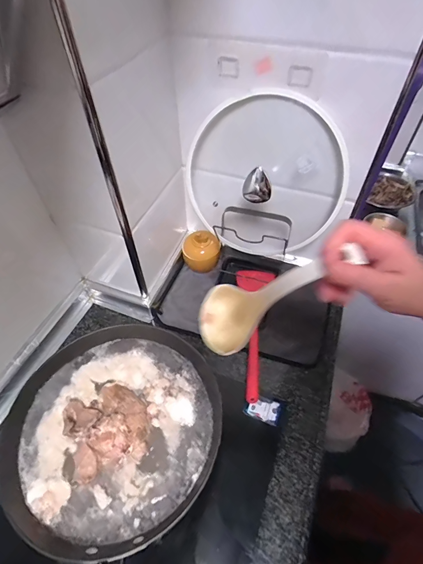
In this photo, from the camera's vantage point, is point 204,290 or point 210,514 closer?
point 210,514

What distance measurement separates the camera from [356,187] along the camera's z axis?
602mm

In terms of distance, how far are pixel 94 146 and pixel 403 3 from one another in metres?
0.47

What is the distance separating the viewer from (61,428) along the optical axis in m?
0.47

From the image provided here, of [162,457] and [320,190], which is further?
[320,190]

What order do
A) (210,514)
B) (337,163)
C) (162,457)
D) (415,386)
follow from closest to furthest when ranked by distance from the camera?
(162,457) < (210,514) < (337,163) < (415,386)

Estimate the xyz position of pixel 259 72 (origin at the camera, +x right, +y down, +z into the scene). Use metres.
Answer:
(0.078, -0.339, 0.507)

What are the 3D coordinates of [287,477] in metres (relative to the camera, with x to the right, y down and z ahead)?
(0.128, 0.332, 0.540)

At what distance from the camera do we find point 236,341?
14.14 inches

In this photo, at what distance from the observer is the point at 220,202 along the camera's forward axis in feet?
2.39

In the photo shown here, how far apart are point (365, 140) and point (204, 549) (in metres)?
0.70

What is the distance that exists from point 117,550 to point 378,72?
2.340 ft

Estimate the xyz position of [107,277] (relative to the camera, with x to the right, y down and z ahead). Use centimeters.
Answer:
(-25.6, -1.3, 77.6)

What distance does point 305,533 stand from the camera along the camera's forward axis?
1.624ft

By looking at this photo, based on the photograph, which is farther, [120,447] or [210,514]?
[210,514]

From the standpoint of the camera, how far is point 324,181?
2.009ft

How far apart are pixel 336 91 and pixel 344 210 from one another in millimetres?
222

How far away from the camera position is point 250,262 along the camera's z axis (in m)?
0.83

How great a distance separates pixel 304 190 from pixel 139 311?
45.2 cm

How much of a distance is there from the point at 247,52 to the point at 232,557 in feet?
2.53

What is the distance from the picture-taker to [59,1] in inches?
12.49

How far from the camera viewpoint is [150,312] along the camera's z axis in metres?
0.73

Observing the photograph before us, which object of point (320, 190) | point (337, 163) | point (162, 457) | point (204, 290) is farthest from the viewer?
point (204, 290)
